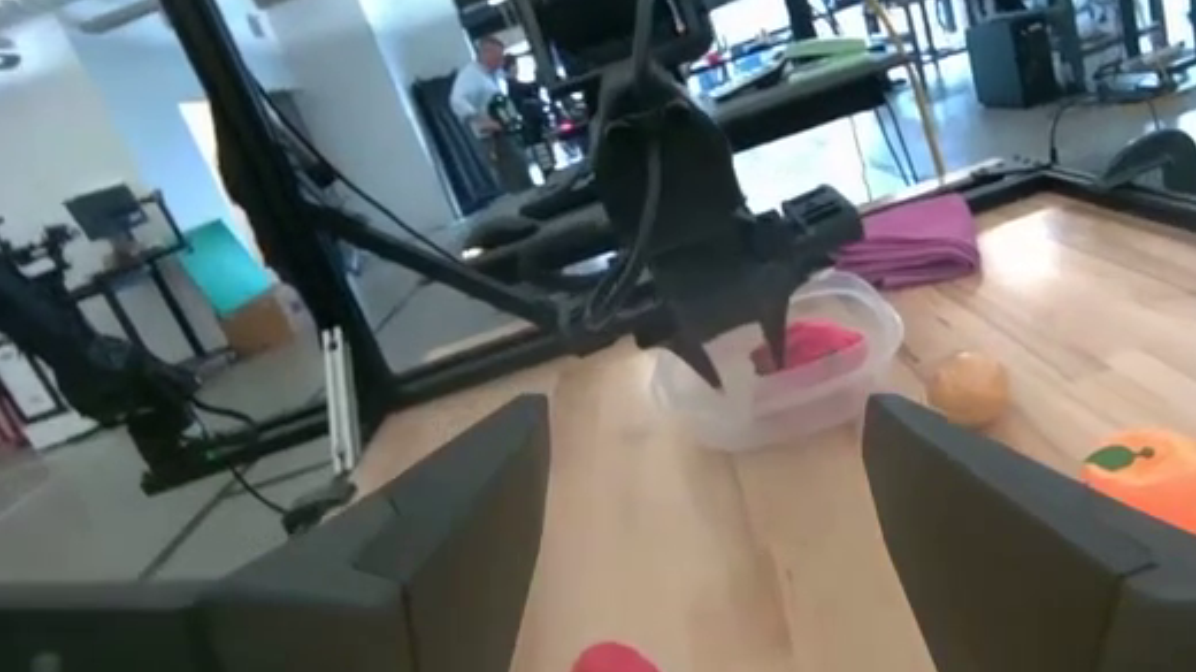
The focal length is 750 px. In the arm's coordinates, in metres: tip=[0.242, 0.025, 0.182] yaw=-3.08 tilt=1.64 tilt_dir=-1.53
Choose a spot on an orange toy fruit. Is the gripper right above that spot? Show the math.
Orange toy fruit: at (1155, 470)
Going straight down, the gripper lands: below the picture
Error right in the picture ≈ 0.144 m
Error up in the picture ≈ 0.159 m
Picture right, in the arm's axes = (cos(yaw), sin(yaw)) = (cos(-3.08), sin(-3.08)) = (-0.998, -0.062)
Picture up, in the arm's axes = (-sin(yaw), cos(yaw)) = (0.062, -0.998)
Move = error right × picture right + error up × picture up = 0.144 × (-0.998, -0.062) + 0.159 × (0.062, -0.998) = (-0.134, -0.168) m
New position = tip + move = (0.242, 0.025) + (-0.134, -0.168) = (0.108, -0.143) m
Distance to move = √((-0.134)² + (-0.168)²) = 0.215 m
Lined up (within 0.02 m)? 0.215 ≥ 0.02, so no
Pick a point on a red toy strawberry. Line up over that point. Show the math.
Red toy strawberry: at (603, 661)
Going straight down, the gripper lands: below the picture
Error right in the picture ≈ -0.092 m
Error up in the picture ≈ 0.157 m
Picture right, in the arm's axes = (cos(yaw), sin(yaw)) = (cos(-3.08), sin(-3.08)) = (-0.998, -0.062)
Picture up, in the arm's axes = (-sin(yaw), cos(yaw)) = (0.062, -0.998)
Move = error right × picture right + error up × picture up = -0.092 × (-0.998, -0.062) + 0.157 × (0.062, -0.998) = (0.102, -0.151) m
New position = tip + move = (0.242, 0.025) + (0.102, -0.151) = (0.344, -0.126) m
Distance to move = √(0.102² + (-0.151)²) = 0.182 m
Lined up before moving (within 0.02 m)? 0.182 ≥ 0.02, so no
